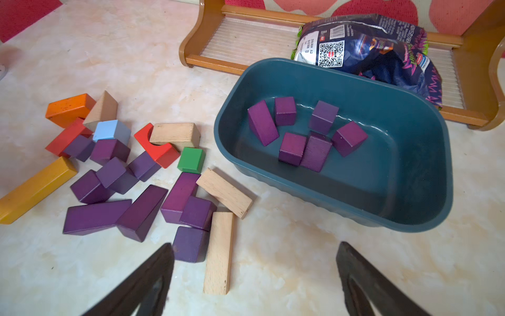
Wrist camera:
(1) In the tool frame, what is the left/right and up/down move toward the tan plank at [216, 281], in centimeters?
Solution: left 4.0 cm and down 10.6 cm
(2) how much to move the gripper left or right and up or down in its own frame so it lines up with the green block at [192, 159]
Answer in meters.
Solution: left 0.088 m and down 0.031 m
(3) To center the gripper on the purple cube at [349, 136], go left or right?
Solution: right
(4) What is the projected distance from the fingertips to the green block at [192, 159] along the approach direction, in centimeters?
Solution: about 15.3 cm
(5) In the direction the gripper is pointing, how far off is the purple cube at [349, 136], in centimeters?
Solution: about 15.5 cm
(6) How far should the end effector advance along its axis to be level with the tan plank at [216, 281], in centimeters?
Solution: about 4.5 cm
